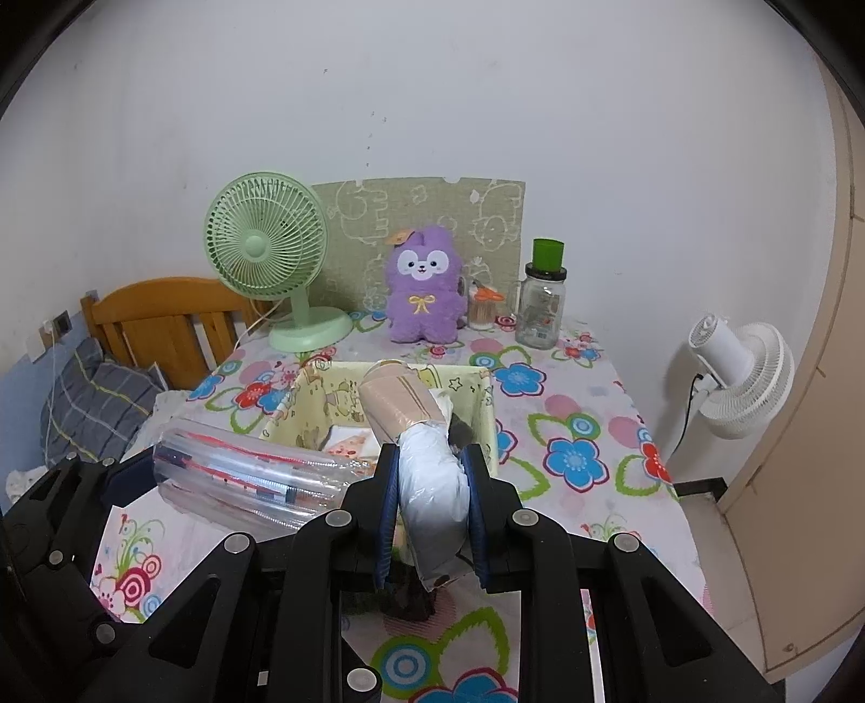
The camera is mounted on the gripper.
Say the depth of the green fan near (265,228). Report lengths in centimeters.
Roughly 41.3 centimeters.
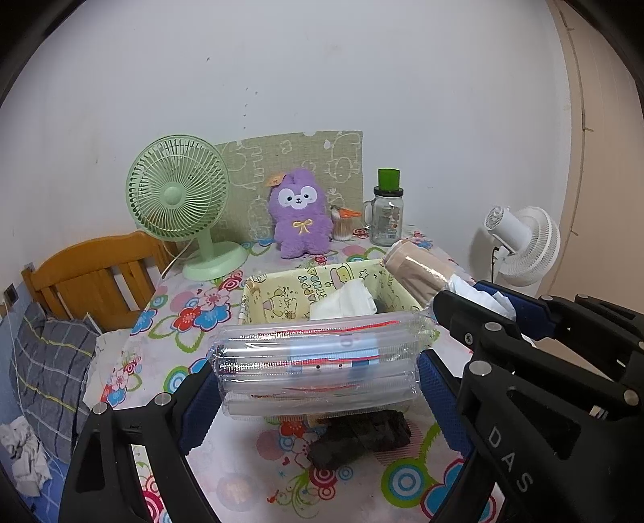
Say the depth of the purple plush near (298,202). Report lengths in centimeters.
Roughly 54.8 centimeters.
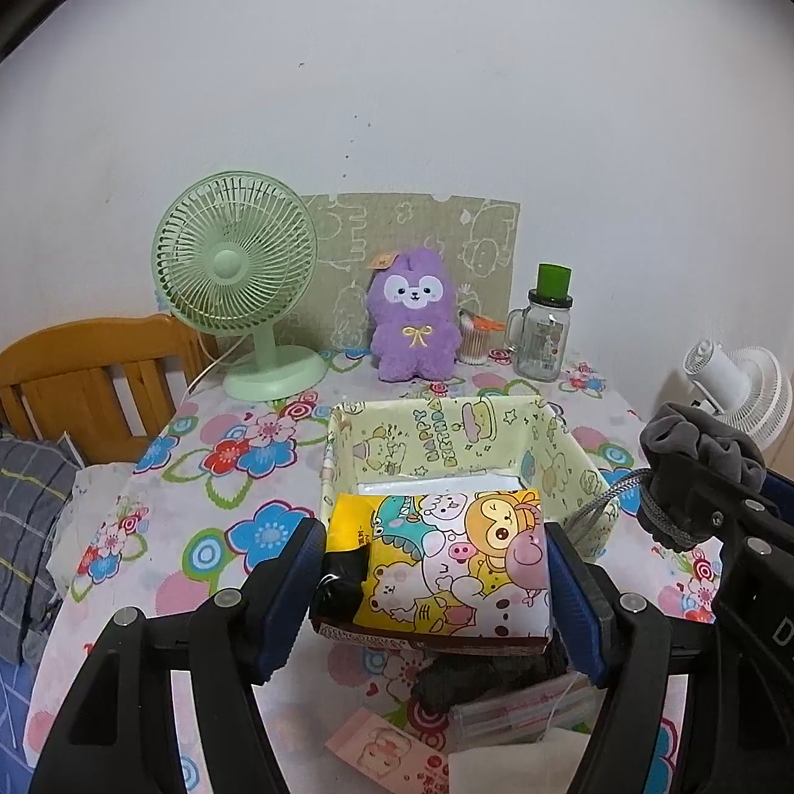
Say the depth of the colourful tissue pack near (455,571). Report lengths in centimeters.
Roughly 9.9 centimeters.
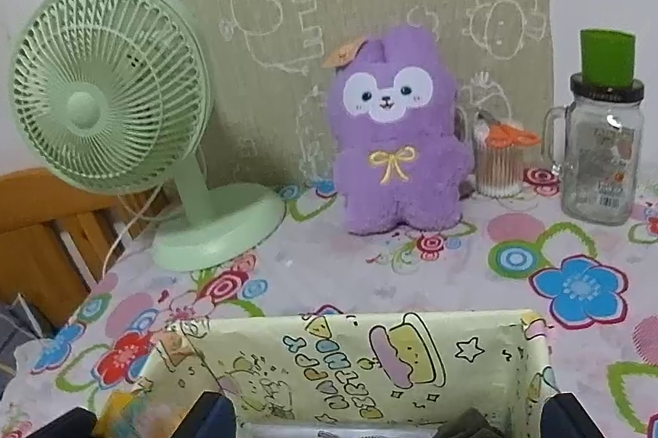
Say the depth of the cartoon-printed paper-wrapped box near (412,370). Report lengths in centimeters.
Roughly 21.8 centimeters.
